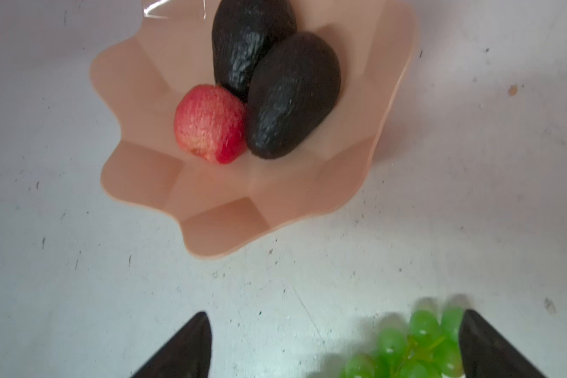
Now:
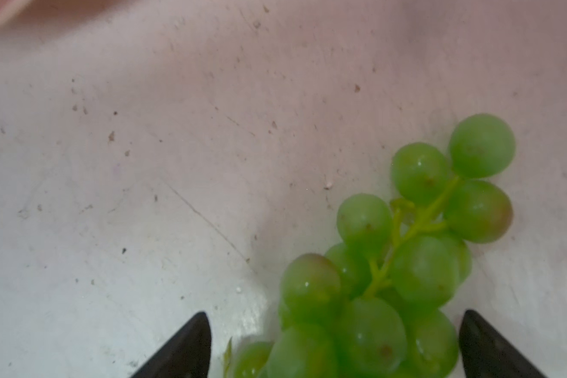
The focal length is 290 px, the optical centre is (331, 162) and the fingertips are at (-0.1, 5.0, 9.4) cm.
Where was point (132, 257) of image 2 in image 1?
[263, 318]
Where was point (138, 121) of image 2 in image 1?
[286, 248]
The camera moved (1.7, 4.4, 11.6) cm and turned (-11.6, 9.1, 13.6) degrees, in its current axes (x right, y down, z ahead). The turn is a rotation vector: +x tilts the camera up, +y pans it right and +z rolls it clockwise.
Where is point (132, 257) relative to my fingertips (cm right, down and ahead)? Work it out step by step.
Match in image 1: (263, 318)
Lens distortion: small
With the camera's turn undone = (263, 318) rotated by (11.6, -9.1, -13.6) degrees = (252, 270)
Parallax in x = 252 − 132 = 120 px
Pixels from centre = 252 − 331 = -79 px
Depth = (focal length × move right − pixels from centre × move ahead) / parallax = (290 × 1.7 − (-79) × 11.6) / 120 = (493 − (-916.4)) / 120 = 1409.4 / 120 = 11.7 cm
Right of the camera ≈ -8.0 cm
Down from the camera ≈ 3.6 cm
From the fingertips = (right, down, depth) − fingertips = (-8.0, 3.6, 11.7) − (-0.1, 5.0, 9.4) = (-7.9, -1.4, 2.3) cm
Would closing now pinch that exact spot? no
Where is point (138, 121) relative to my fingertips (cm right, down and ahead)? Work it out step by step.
Match in image 1: (286, 248)
Lens distortion: small
With the camera's turn undone = (286, 248) rotated by (11.6, -9.1, -13.6) degrees = (255, 202)
Parallax in x = 255 − 138 = 117 px
Pixels from centre = 255 − 331 = -76 px
Depth = (focal length × move right − pixels from centre × move ahead) / parallax = (290 × 1.7 − (-76) × 11.6) / 117 = (493 − (-881.6)) / 117 = 1374.6 / 117 = 11.7 cm
Right of the camera = (x − centre x) × depth / focal length = (138 − 331) × 11.7 / 290 = -7.8 cm
Down from the camera = (y − centre y) × depth / focal length = (121 − 162) × 11.7 / 290 = -1.7 cm
From the fingertips = (right, down, depth) − fingertips = (-7.8, -1.7, 11.7) − (-0.1, 5.0, 9.4) = (-7.7, -6.7, 2.3) cm
Would closing now pinch that exact spot? no
